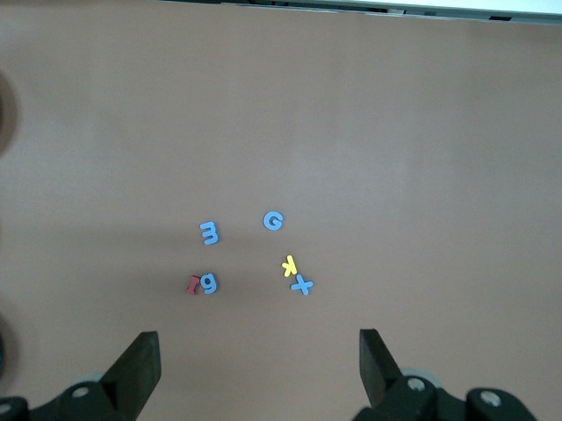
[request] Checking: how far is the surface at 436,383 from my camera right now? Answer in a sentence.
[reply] I'd say 59.0 centimeters.
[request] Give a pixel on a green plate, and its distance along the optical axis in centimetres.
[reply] I can't answer that: there isn't a green plate in the photo.
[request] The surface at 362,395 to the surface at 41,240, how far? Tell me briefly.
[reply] About 62.2 centimeters.
